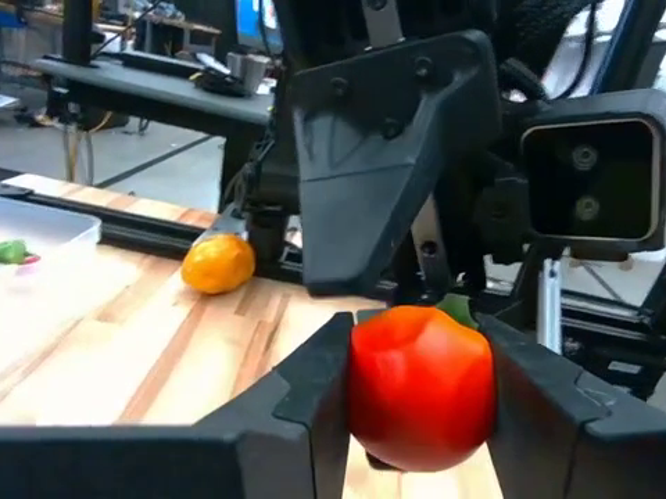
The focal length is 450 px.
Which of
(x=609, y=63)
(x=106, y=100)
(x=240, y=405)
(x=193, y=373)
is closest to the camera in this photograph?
(x=240, y=405)

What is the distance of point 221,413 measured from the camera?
0.06 metres

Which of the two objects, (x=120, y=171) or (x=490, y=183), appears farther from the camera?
(x=120, y=171)

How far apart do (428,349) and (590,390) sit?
0.095 ft

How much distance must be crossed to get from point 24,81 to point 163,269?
4.71 meters

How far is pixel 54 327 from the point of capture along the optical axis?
1.426 feet

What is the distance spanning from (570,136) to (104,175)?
3.49 meters

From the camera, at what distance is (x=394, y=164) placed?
0.362ft

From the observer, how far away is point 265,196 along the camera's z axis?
54.8 cm

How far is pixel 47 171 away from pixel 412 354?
3.53m

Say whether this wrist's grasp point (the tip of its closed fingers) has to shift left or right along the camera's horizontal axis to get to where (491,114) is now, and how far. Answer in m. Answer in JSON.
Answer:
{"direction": "right", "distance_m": 0.024}

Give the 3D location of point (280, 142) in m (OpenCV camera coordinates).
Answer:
(-0.058, -0.124, 0.527)

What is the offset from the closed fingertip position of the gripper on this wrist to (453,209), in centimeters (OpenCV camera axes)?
(2.3, -3.4, 5.0)

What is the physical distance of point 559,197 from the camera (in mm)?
154

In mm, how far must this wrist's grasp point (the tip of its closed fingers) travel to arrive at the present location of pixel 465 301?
62

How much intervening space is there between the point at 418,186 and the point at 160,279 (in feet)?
1.63

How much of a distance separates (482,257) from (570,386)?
0.346 feet

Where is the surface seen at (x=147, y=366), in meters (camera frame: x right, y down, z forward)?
(-0.162, 0.104, 0.410)

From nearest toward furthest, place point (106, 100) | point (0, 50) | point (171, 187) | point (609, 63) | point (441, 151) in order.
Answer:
point (441, 151) < point (609, 63) < point (106, 100) < point (171, 187) < point (0, 50)

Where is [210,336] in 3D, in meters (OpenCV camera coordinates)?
(-0.123, 0.088, 0.466)

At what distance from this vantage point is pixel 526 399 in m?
0.07

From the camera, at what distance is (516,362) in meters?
0.07

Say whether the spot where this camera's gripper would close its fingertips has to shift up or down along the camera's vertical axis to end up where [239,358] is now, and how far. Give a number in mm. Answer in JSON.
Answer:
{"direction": "down", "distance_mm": 85}

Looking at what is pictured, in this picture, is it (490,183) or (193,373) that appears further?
(193,373)

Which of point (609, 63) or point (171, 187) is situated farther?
point (171, 187)

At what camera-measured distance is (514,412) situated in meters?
0.08

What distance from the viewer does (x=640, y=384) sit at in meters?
0.63
